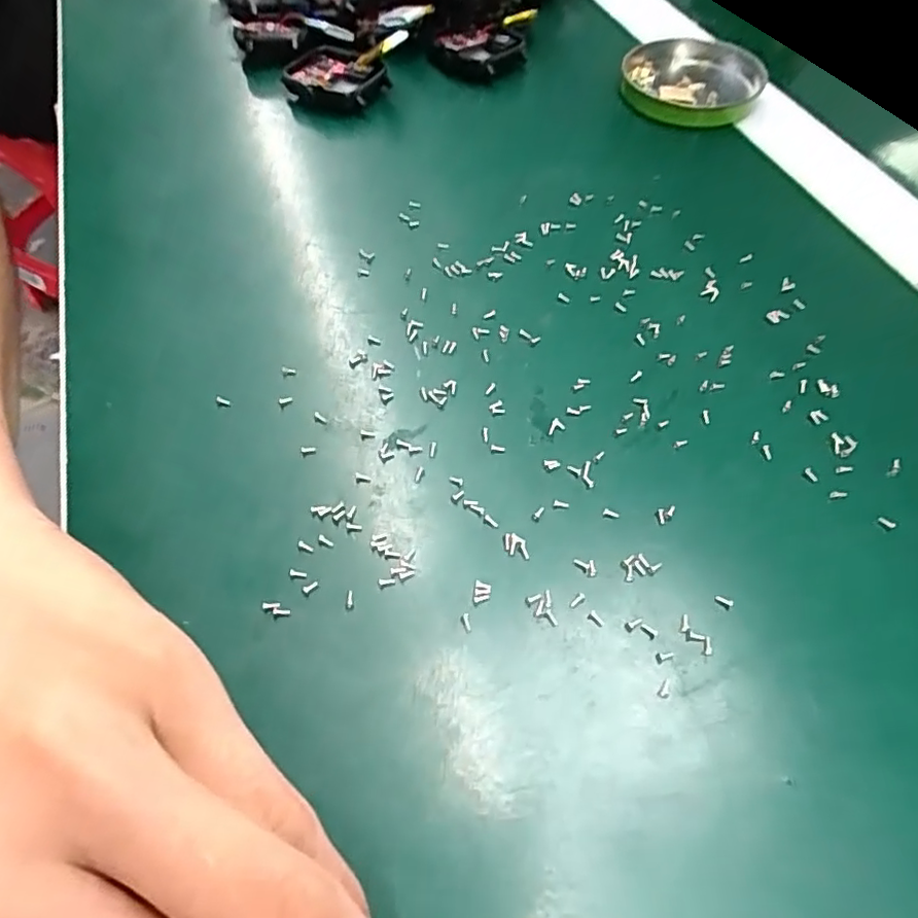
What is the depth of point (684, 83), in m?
0.298
